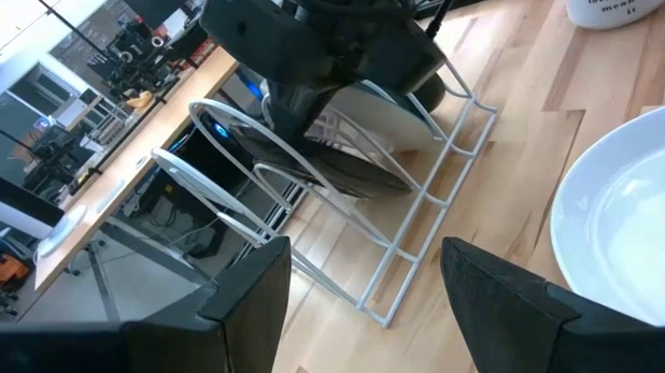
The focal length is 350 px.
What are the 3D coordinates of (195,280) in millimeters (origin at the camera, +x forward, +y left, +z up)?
(2052, 809, -553)

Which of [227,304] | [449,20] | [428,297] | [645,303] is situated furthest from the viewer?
[449,20]

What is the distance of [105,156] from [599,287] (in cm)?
248.6

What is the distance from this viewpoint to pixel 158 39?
2.668 meters

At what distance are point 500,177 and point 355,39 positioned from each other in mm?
228

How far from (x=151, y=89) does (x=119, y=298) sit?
1619 mm

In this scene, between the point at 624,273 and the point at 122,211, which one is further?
the point at 122,211

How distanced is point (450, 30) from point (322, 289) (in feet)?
1.618

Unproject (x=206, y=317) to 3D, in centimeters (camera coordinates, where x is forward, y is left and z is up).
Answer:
(5.9, 2.1, -2.2)

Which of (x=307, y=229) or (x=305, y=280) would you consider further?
(x=307, y=229)

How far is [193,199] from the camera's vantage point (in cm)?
222.1

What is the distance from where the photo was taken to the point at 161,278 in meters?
2.469

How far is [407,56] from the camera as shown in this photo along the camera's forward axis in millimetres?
230

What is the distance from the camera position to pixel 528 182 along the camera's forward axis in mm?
342

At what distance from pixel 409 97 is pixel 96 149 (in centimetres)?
252.0

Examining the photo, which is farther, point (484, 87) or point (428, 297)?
point (484, 87)

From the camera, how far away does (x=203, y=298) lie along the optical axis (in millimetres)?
66

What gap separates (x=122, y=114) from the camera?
2.597 m

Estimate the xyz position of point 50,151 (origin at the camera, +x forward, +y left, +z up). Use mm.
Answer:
(2330, 1892, 238)

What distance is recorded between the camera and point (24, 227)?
158.0cm

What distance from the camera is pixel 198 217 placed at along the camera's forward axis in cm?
226.5

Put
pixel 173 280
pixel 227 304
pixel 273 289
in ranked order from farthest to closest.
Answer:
pixel 173 280 → pixel 273 289 → pixel 227 304

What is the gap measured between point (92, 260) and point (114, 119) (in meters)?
1.854
